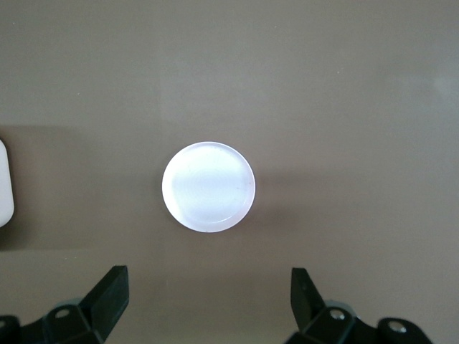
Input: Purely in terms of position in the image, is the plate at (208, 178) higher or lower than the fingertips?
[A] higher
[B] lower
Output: [A] higher
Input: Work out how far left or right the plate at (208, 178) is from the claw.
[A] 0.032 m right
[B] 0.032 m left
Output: [B] 0.032 m left
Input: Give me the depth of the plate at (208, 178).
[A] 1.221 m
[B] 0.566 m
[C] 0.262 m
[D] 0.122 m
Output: [B] 0.566 m
